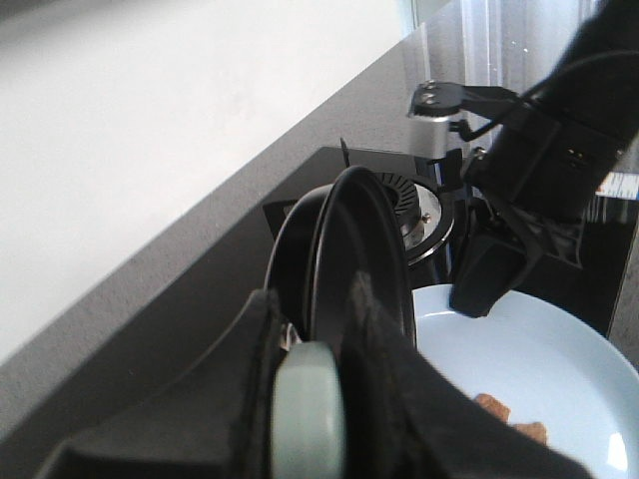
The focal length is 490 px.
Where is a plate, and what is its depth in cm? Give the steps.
Location: (529, 354)
Edge pixels: (510, 409), (570, 314)
Span in pixels = sqrt((570 - 510)**2 + (409 - 314)**2) = 112 px
Physical span ~ 7.7 cm
Distance from the camera = focal length * physical span / span in pixels = 490 * 7.7 / 112 = 33.7 cm
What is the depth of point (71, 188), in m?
0.540
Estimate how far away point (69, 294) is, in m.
0.563
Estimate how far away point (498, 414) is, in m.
0.320
